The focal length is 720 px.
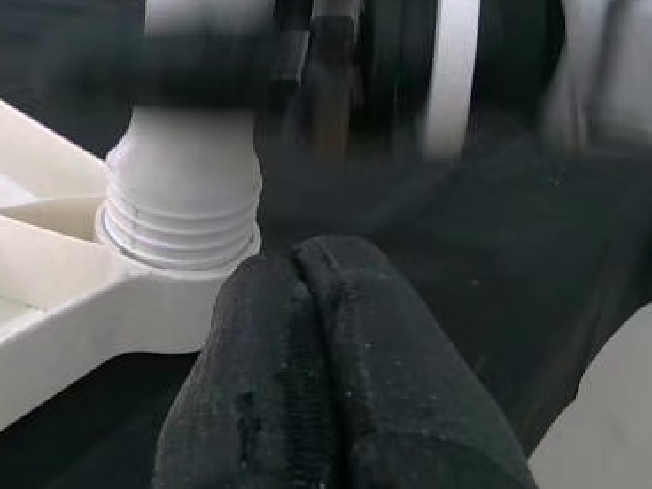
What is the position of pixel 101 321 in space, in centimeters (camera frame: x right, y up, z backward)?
(-6.9, -2.4, -22.2)

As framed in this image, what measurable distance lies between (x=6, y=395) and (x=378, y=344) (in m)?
0.167

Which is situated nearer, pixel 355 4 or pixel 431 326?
pixel 431 326

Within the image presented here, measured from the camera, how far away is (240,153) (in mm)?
217

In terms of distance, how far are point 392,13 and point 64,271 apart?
127mm

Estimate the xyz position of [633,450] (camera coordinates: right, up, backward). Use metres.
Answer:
(0.252, -0.170, -0.639)

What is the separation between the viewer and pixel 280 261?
89 millimetres

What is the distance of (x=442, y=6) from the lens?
0.619 feet

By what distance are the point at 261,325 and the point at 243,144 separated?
0.492ft

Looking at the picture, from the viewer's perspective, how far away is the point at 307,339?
0.073 meters

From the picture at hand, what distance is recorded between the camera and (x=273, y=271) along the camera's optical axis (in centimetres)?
8.5

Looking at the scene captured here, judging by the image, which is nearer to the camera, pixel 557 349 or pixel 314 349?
pixel 314 349

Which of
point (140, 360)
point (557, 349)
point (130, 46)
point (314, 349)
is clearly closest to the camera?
point (314, 349)

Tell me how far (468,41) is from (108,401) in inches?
5.96

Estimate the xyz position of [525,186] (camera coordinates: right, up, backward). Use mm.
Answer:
(116, 34, -440)

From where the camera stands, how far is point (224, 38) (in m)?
0.178

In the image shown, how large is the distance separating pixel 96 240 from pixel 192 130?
56 mm

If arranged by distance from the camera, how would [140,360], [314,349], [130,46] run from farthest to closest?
[140,360], [130,46], [314,349]

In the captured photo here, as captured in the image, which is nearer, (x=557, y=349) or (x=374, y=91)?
(x=374, y=91)

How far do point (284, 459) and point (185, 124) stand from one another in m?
0.155

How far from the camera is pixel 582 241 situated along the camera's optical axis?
1.338 feet

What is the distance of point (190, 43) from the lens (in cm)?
17.7

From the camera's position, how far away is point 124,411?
226mm
